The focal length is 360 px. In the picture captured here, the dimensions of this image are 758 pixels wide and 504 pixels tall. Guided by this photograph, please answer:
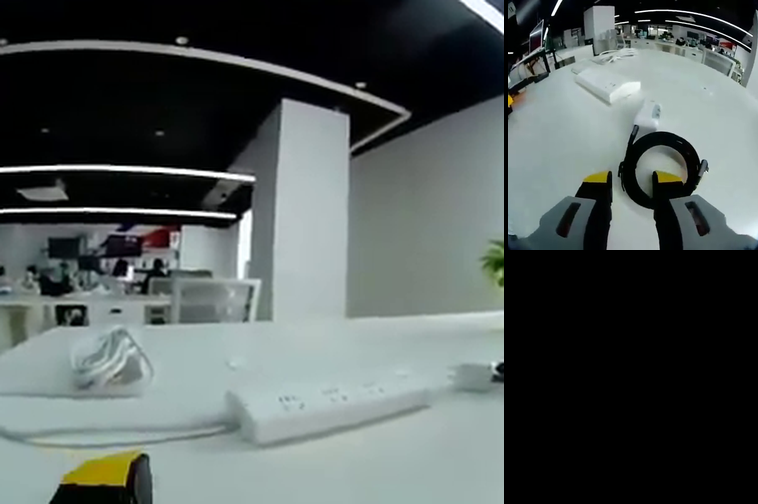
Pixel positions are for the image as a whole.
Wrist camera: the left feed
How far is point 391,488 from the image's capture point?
0.549 feet

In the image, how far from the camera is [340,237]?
10.238ft

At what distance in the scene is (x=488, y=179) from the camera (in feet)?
7.275

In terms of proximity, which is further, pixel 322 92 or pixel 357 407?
pixel 322 92

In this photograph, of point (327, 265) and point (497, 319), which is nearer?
point (497, 319)

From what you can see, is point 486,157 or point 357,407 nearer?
point 357,407

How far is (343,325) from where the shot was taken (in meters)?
0.955

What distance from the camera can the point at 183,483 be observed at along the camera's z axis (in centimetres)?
18.8

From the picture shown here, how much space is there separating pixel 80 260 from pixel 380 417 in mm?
5876

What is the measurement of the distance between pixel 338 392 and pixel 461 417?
4.77 inches

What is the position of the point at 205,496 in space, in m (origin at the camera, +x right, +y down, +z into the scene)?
(-0.036, 0.140, 0.173)

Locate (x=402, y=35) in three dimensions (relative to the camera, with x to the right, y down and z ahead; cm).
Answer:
(94.9, -159.3, 203.6)

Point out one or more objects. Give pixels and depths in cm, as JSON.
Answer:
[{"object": "white power strip", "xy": [325, 404], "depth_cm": 27.7}, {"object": "white adapter", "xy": [473, 375], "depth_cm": 34.1}]

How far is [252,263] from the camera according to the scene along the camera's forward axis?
3.418 m

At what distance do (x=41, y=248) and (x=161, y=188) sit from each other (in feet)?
7.611

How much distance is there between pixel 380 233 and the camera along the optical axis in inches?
131.75

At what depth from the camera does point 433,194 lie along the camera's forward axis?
9.001ft

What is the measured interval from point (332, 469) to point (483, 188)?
274.0cm
